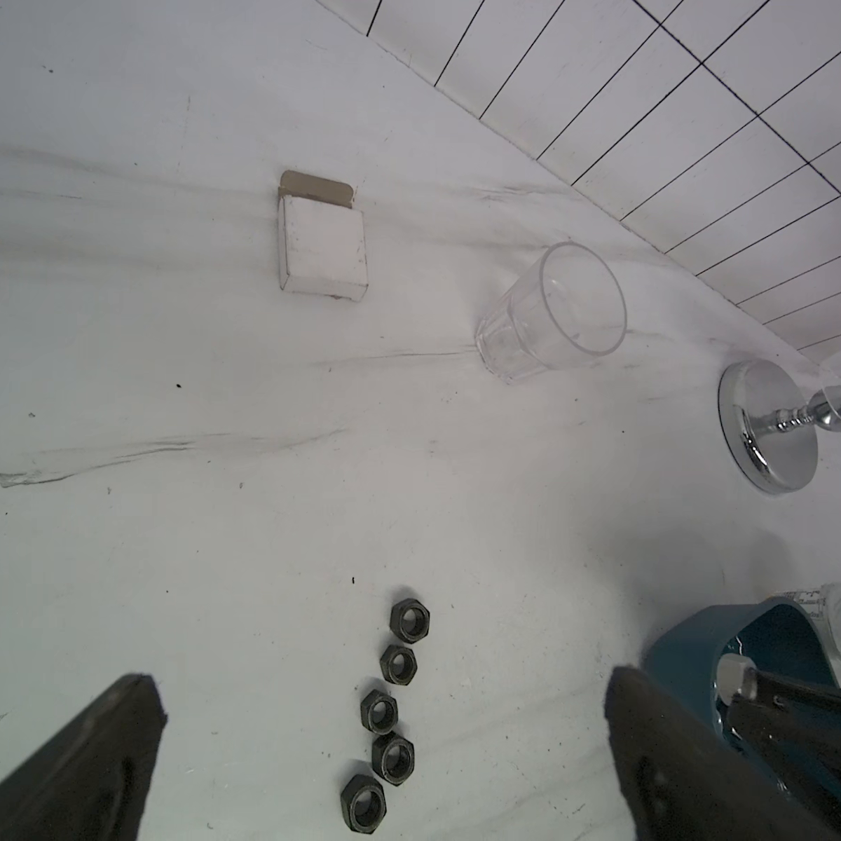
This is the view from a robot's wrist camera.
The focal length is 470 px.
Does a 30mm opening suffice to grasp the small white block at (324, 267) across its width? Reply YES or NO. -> NO
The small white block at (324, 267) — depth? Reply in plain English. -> Estimated at 337mm.
